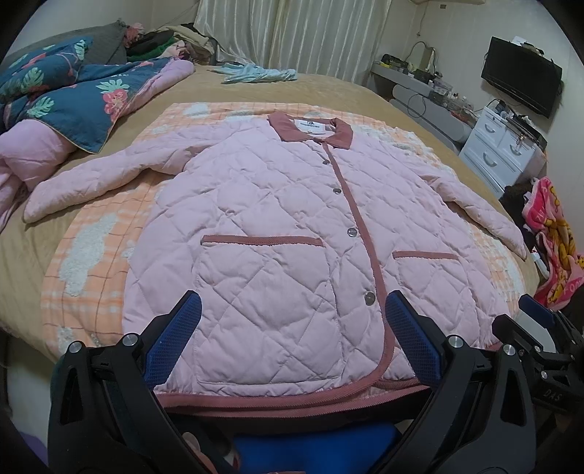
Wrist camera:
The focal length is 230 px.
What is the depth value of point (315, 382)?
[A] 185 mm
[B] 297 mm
A
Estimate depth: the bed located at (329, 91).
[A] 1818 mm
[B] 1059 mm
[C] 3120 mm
B
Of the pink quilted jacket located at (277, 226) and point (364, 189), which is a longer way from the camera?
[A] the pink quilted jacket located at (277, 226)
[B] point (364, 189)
B
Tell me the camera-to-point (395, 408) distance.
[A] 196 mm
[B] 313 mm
A
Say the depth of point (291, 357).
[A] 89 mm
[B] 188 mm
B
